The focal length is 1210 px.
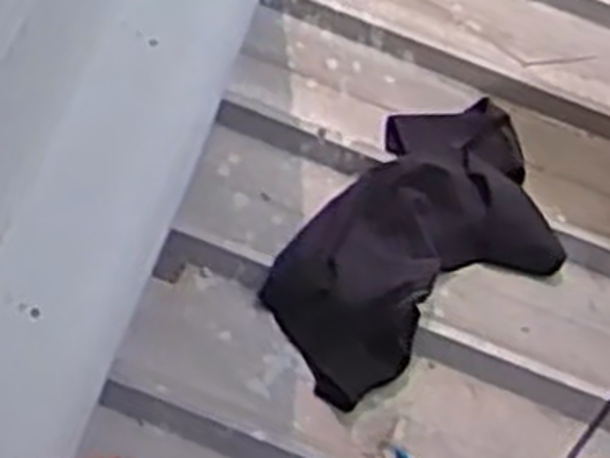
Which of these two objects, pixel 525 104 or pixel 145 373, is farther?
pixel 525 104

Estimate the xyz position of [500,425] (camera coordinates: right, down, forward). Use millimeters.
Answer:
(294, 295, 1832)

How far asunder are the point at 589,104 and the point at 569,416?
0.575 metres

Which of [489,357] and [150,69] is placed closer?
[150,69]

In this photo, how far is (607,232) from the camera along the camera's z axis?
2.026m

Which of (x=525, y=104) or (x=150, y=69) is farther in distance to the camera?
(x=525, y=104)

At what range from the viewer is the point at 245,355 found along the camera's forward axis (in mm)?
1771

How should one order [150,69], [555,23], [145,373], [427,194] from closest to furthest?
[150,69], [145,373], [427,194], [555,23]

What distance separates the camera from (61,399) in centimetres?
69.4

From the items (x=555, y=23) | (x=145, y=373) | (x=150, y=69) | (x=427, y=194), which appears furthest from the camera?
(x=555, y=23)

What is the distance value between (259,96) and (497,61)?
448 mm

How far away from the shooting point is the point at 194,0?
2.717 ft

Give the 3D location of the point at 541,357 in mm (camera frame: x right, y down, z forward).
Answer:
(365, 196, 1876)

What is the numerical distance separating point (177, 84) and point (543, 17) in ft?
4.977

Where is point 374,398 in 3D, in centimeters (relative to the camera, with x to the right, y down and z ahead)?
(10.1, 24.6, 177.4)

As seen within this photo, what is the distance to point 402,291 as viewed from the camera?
1846mm

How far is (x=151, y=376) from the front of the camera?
5.601ft

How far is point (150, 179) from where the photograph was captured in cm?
78.6

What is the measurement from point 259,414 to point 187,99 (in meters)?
0.976

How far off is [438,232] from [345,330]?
24.3 cm

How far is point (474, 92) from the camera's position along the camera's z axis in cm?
207.2

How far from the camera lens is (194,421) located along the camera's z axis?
1696mm

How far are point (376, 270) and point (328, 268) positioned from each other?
0.248 feet
